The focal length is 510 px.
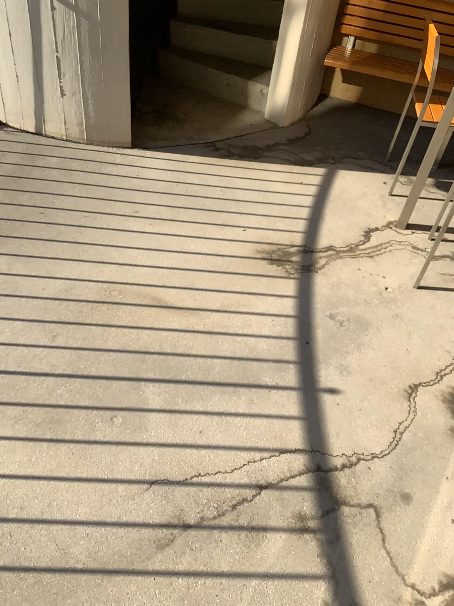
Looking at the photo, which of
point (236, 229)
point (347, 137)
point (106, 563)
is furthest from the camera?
point (347, 137)

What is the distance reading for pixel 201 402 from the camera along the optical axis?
1.76 m

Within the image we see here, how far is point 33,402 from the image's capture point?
168 cm

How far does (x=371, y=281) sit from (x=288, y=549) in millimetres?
1317

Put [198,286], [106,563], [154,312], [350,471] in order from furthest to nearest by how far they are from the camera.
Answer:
[198,286] > [154,312] > [350,471] > [106,563]

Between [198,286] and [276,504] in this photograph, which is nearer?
[276,504]

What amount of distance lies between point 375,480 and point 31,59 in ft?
8.68

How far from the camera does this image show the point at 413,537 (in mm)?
1495

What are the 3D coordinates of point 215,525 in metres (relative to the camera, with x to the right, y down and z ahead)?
(-0.04, 0.64, 1.45)

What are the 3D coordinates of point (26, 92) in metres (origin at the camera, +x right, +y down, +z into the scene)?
(-1.13, -1.17, 2.83)

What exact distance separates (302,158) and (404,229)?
87 centimetres

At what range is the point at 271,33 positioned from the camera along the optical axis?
3.71 metres

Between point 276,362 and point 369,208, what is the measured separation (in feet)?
4.36

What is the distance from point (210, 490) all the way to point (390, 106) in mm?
3361

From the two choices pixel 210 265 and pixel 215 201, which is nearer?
pixel 210 265

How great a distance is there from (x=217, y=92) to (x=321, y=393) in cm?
268

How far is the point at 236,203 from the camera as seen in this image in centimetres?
272

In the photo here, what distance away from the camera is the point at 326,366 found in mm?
1944

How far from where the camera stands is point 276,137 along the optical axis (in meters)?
3.39

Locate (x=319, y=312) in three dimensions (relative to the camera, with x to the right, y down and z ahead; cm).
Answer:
(39, 5, 216)

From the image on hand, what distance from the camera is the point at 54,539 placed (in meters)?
1.37

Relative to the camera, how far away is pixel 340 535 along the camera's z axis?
147 cm

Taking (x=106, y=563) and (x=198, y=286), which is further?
(x=198, y=286)
